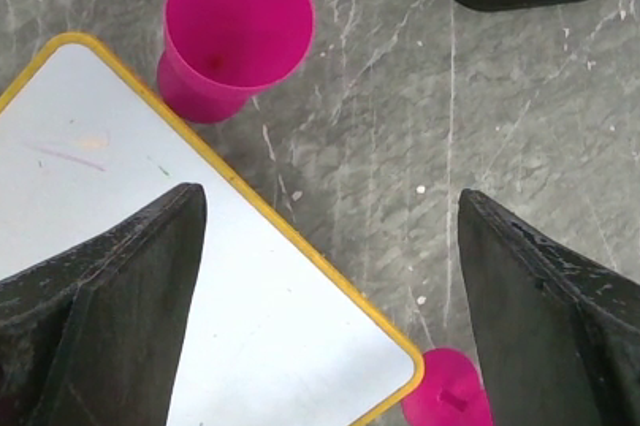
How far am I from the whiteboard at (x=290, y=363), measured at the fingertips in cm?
Approximately 27.2 centimetres
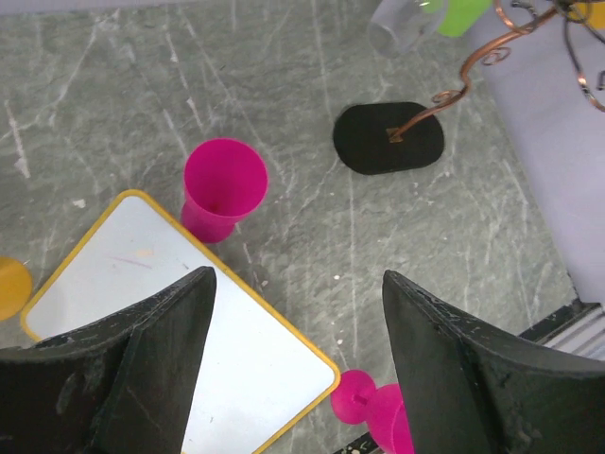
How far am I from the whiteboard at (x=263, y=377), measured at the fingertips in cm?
Approximately 28.7 centimetres
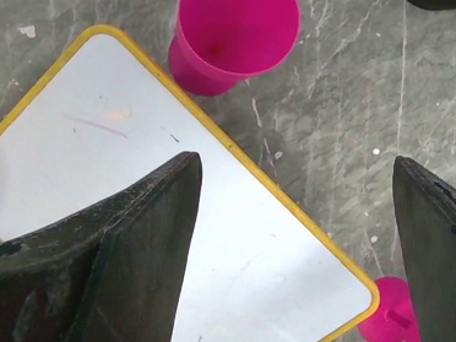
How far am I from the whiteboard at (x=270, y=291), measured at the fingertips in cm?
Approximately 26.0 centimetres
